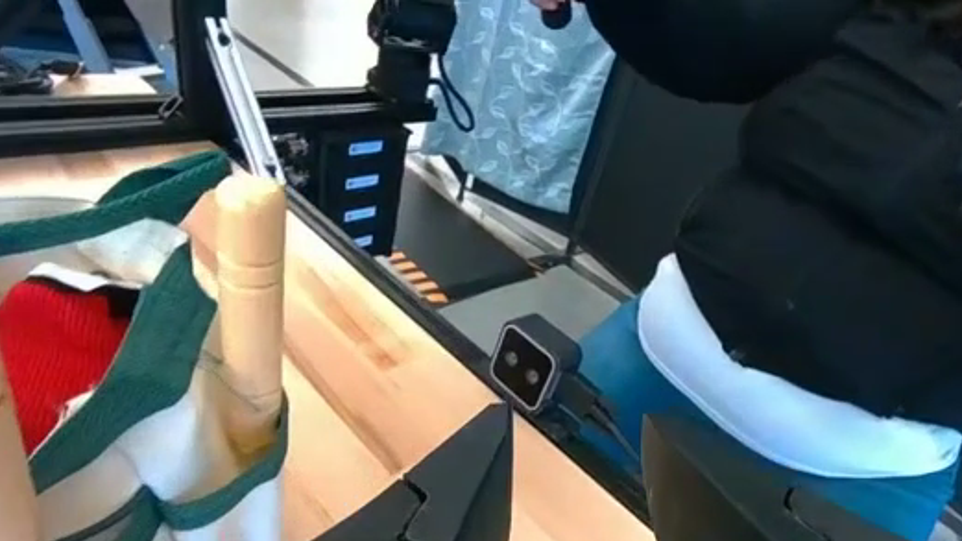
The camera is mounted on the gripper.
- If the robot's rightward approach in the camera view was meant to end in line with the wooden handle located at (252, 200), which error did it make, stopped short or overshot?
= overshot
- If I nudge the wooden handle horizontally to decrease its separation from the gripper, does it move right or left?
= right
